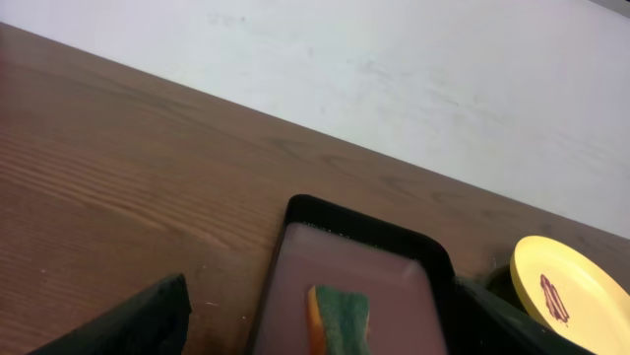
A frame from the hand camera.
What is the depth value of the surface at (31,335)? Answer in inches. Around 7.9 inches.
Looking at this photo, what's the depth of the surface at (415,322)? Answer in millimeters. Maybe 308 millimeters.
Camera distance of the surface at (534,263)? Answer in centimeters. I'd estimate 41.6 centimeters.
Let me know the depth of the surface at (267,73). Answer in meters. Maybe 0.554 meters.
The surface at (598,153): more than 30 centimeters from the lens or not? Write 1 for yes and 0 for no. 1
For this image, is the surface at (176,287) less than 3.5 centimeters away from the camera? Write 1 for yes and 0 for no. 0
